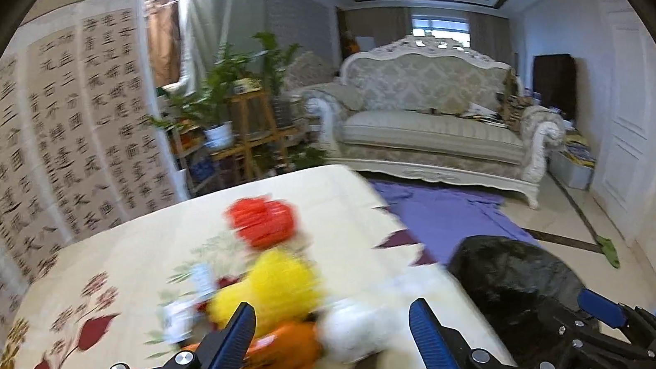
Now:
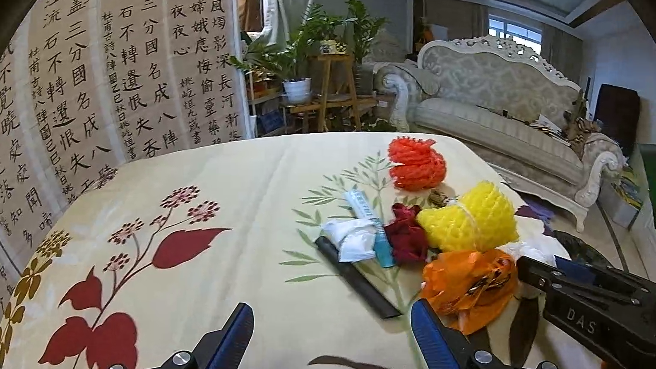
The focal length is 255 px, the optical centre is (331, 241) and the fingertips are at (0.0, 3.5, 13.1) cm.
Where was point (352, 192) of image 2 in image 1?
[199, 267]
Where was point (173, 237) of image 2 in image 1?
[87, 324]
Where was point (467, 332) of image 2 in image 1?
out of view
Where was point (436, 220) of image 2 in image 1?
[221, 302]
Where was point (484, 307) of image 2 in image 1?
out of view
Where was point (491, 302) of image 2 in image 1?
out of view
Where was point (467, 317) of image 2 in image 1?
out of view
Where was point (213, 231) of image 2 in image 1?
[110, 317]
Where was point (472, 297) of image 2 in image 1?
out of view
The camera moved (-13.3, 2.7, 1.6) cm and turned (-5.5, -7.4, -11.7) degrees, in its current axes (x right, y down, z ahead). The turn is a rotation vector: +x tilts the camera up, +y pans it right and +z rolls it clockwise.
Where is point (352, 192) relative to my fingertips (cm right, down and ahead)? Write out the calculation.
In image 1: (199, 267)
Lens distortion: too large to triangulate
Estimated depth ≈ 24.8 cm
Right of the camera = (x − centre x) × depth ÷ focal length = (352 − 331) × 24.8 ÷ 255 = 2.0 cm
Down from the camera = (y − centre y) × depth ÷ focal length = (192 − 241) × 24.8 ÷ 255 = -4.8 cm
From the fingertips = (right, down, depth) − fingertips = (2.0, -4.8, 24.8) − (0.0, 3.5, 13.1) = (2.0, -8.3, 11.7) cm
Would closing now pinch that exact spot? no
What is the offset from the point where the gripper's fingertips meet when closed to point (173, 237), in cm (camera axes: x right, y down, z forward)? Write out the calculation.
In image 1: (87, 324)
Lens distortion: too large to triangulate
Estimated depth ≈ 22.4 cm
Right of the camera ≈ -16.2 cm
Down from the camera ≈ -0.4 cm
From the fingertips = (right, down, depth) − fingertips = (-16.2, -0.4, 22.4) − (0.0, 3.5, 13.1) = (-16.2, -3.9, 9.3) cm
Would closing now pinch that exact spot? no
